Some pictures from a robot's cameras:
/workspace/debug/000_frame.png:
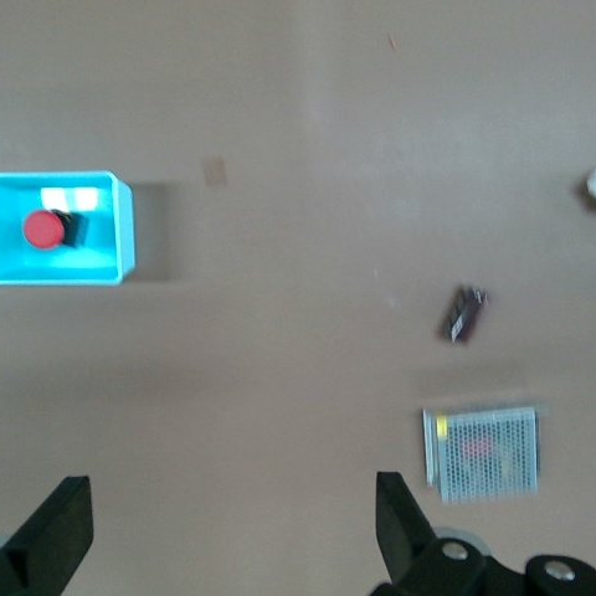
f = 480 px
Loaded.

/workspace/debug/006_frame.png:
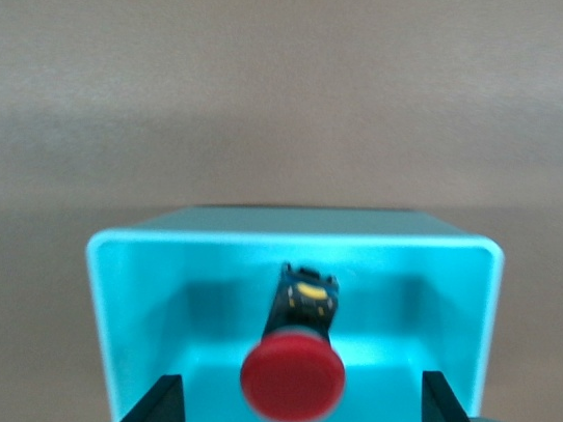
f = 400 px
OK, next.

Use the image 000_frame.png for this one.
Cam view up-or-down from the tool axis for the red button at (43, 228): up
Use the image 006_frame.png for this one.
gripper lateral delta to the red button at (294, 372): left: 0.1 inches
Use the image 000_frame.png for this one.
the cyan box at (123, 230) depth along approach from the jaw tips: 13.2 inches
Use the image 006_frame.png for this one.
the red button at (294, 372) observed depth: 5.6 inches
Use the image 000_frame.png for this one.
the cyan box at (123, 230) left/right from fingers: left: 5.4 inches
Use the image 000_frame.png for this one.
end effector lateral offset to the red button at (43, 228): left: 8.1 inches
